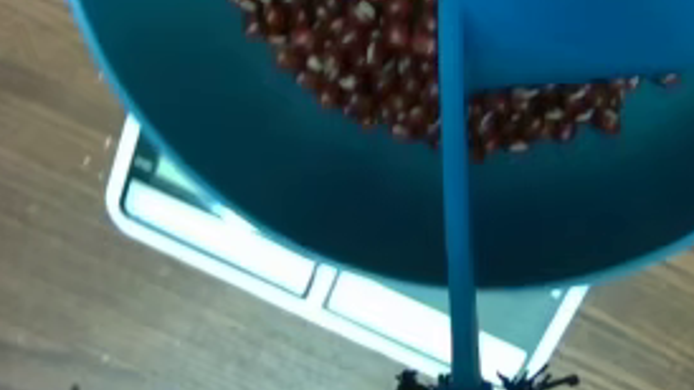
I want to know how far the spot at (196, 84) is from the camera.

approx. 19.0cm

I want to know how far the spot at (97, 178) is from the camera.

approx. 30.1cm

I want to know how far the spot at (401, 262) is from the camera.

approx. 17.6cm

